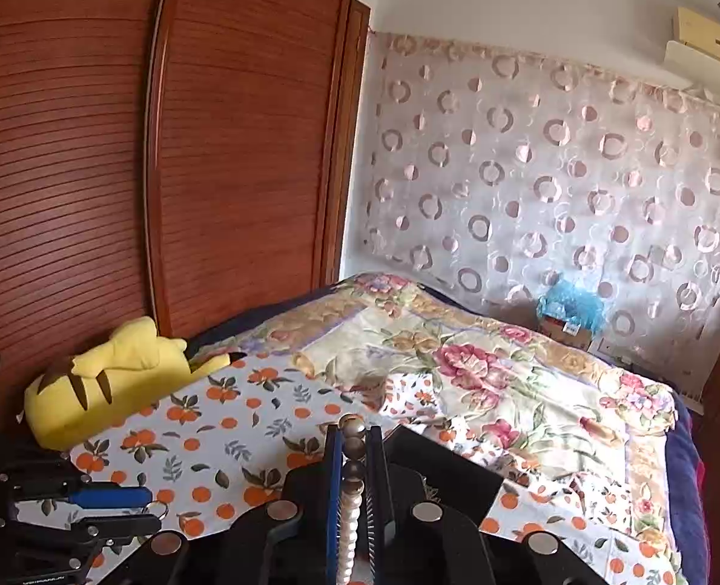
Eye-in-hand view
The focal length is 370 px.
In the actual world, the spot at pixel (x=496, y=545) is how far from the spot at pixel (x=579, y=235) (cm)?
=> roughly 208.4 cm
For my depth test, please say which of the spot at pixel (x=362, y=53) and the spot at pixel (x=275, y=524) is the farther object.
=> the spot at pixel (x=362, y=53)
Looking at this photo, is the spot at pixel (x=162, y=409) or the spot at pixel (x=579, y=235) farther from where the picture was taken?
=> the spot at pixel (x=579, y=235)
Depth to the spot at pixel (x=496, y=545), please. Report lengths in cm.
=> roughly 6.2 cm
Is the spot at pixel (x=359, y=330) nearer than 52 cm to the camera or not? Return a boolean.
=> false
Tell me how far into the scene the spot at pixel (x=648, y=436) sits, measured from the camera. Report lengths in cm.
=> roughly 84.9 cm
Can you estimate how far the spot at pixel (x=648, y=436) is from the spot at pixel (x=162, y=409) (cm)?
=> roughly 128.0 cm
